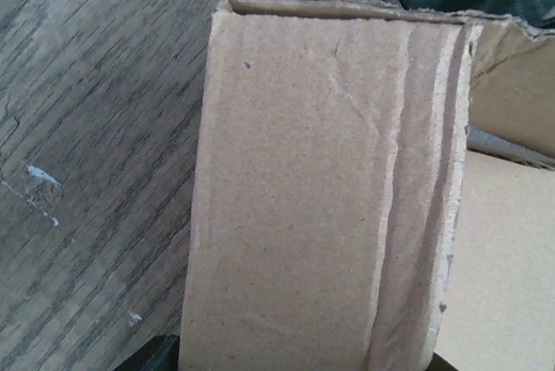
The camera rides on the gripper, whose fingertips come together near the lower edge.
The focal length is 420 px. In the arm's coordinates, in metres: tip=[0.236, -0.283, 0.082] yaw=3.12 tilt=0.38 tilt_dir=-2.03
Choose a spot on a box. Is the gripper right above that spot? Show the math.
Box: pixel (342, 105)
Spot straight below the gripper: (283, 358)
Gap right in the image ≈ 0.008 m
Gap up in the image ≈ 0.054 m
Image right, in the arm's axes = (cos(yaw), sin(yaw)) = (cos(3.12), sin(3.12)) = (-1.000, 0.022)
Image up, in the arm's axes = (-sin(yaw), cos(yaw)) = (-0.022, -1.000)
Move = gap right × image right + gap up × image up = 0.008 × (-1.000, 0.022) + 0.054 × (-0.022, -1.000) = (-0.009, -0.054) m
New position = tip + move = (0.236, -0.283) + (-0.009, -0.054) = (0.227, -0.337) m
Distance to move = √((-0.009)² + (-0.054)²) = 0.055 m
Lined up (within 0.02 m)? 0.055 ≥ 0.02, so no
